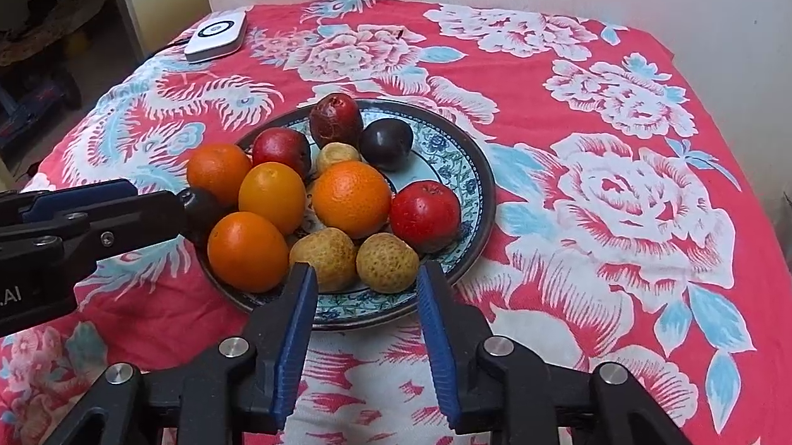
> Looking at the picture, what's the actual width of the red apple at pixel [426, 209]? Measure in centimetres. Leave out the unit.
2.8
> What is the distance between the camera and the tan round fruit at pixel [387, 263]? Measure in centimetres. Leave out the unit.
14.1
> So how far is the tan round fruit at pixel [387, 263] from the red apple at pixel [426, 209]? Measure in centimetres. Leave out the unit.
2.6
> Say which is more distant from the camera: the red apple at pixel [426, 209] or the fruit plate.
fruit plate
